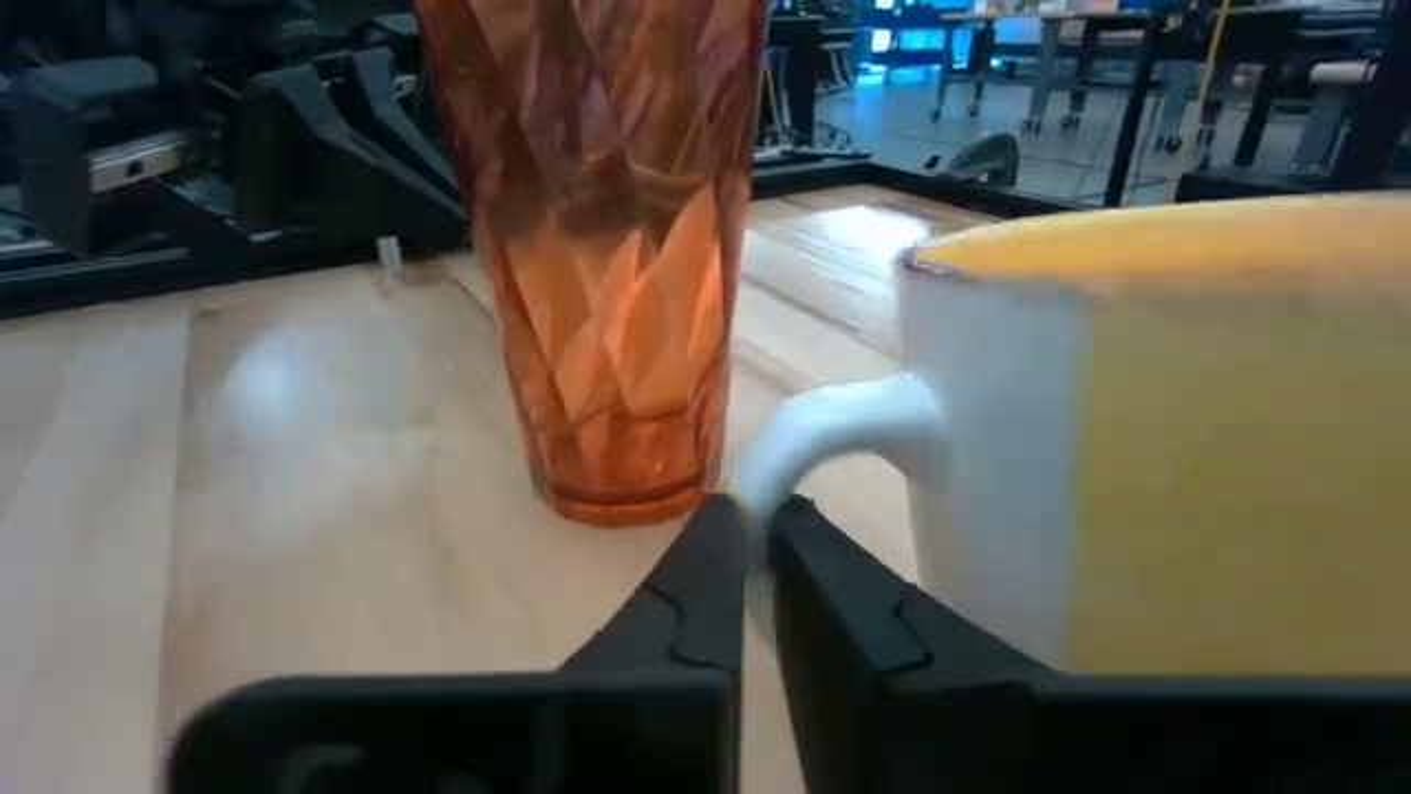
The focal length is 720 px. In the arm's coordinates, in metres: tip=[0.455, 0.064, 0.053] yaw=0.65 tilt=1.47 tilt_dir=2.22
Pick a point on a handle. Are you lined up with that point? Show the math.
Handle: at (827, 442)
Going straight down, the gripper lands at: (768, 523)
Offset right in the image ≈ 0.007 m
Offset up in the image ≈ 0.000 m
Image right, in the arm's axes = (cos(yaw), sin(yaw)) = (cos(0.65), sin(0.65)) = (0.796, 0.605)
Image up, in the arm's axes = (-sin(yaw), cos(yaw)) = (-0.605, 0.796)
Move = offset right · image right + offset up · image up = 0.007 · (0.796, 0.605) + 0.000 · (-0.605, 0.796) = (0.006, 0.004) m
New position = tip + move = (0.455, 0.064) + (0.006, 0.004) = (0.461, 0.068) m
Length of the move = √(0.006² + 0.004²) = 0.007 m
Lined up (within 0.02 m)? 0.007 < 0.02, so yes
